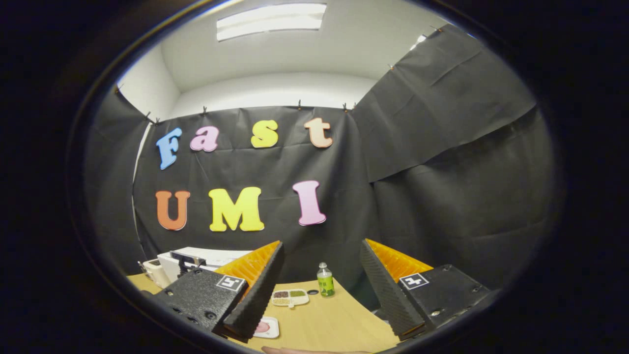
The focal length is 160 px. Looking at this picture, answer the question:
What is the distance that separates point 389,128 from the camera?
78.3 centimetres

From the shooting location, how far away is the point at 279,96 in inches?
51.02

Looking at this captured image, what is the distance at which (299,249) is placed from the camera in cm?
80.2

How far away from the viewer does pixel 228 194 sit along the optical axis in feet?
2.710

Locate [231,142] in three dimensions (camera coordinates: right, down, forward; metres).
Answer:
(-0.559, -0.280, 0.898)

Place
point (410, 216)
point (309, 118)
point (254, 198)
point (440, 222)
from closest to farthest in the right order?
point (440, 222) → point (410, 216) → point (254, 198) → point (309, 118)

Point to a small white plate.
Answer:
(265, 327)

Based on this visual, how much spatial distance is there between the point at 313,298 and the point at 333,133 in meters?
1.127

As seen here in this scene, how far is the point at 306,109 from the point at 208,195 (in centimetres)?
99.1

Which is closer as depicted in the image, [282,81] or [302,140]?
[302,140]

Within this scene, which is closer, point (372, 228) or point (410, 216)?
point (410, 216)

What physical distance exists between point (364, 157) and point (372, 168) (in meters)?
0.124

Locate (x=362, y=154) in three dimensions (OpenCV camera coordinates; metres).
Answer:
(0.317, -0.207, 1.048)

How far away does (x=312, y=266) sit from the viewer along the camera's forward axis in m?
0.776

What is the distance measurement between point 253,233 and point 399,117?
42.81 inches

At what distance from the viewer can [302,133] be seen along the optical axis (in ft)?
3.398

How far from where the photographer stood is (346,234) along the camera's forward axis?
0.880m

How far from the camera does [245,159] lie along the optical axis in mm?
902
